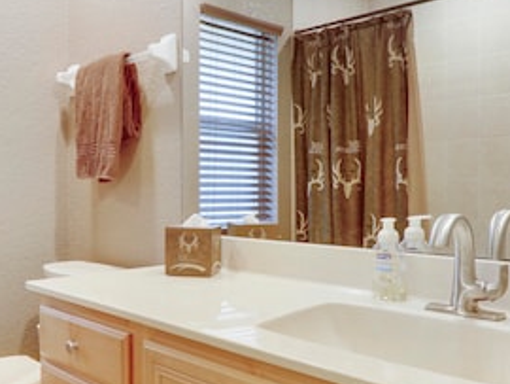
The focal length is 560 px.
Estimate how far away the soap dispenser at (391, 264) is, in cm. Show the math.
Opposite edges: (389, 217), (389, 301)
Physical span ~ 20.3 cm
Span in pixels = 301 - 217 = 84 px
Distance from the camera = focal length * physical span / span in pixels = 560 * 20.3 / 84 = 135.3 cm
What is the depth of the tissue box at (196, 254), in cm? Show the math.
Opposite edges: (164, 251), (221, 251)
Physical span ~ 17.9 cm
Span in pixels = 221 - 164 = 57 px
Distance from the camera = focal length * physical span / span in pixels = 560 * 17.9 / 57 = 175.9 cm
